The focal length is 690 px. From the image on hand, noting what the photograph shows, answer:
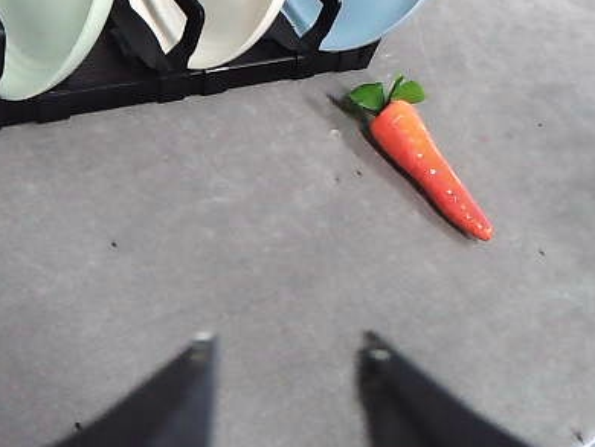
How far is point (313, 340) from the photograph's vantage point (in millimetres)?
441

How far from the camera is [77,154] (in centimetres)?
47.6

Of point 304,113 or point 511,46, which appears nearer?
point 304,113

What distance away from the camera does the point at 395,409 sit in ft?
0.342

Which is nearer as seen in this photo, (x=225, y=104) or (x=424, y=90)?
(x=225, y=104)

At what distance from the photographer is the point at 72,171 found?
46.6cm

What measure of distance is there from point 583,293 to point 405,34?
1.084 ft

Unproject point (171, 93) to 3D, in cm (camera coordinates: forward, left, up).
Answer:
(53.6, 9.8, 10.1)

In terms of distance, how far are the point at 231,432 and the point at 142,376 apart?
2.31 inches

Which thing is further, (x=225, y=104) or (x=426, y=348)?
(x=225, y=104)

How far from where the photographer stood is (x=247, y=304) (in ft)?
1.451

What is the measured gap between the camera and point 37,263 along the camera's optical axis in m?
0.412

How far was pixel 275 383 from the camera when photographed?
41.3cm

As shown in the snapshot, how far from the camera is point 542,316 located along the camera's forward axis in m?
0.533

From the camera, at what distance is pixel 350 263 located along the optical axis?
49.6 cm

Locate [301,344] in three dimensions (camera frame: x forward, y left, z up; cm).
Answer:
(43.6, -0.2, -7.6)

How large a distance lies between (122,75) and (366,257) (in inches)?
9.15

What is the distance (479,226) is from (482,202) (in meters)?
0.051

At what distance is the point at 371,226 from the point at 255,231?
97 millimetres

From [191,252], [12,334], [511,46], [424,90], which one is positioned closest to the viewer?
[12,334]

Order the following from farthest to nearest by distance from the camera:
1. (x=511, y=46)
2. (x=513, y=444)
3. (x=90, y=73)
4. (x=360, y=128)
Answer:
(x=511, y=46) → (x=360, y=128) → (x=90, y=73) → (x=513, y=444)

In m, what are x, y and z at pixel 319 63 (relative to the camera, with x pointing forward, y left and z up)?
(0.628, -0.020, 0.146)

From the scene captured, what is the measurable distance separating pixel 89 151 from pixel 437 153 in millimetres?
278
